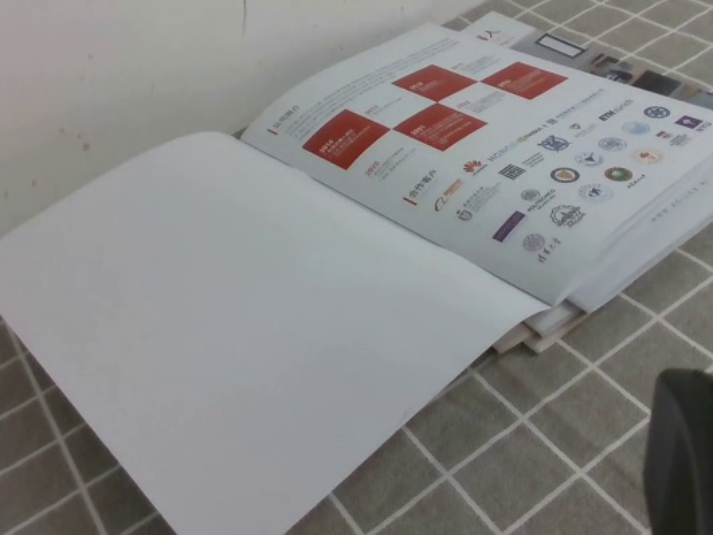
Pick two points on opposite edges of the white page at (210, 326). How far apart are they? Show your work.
Actual size ≈ 20.6 cm
Opposite edges: (91, 424), (360, 206)
Apparent size = √((360 − 91)² + (424 − 206)²) = 346 px
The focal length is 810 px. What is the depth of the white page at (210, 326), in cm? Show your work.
Depth = focal length × actual size ÷ apparent size = 810 × 20.6 ÷ 346 = 48.2 cm
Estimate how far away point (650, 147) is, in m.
0.52
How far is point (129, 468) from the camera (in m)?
0.40
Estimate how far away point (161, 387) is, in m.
0.44
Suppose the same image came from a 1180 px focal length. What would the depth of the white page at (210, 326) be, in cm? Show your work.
Depth = focal length × actual size ÷ apparent size = 1180 × 20.6 ÷ 346 = 70.3 cm
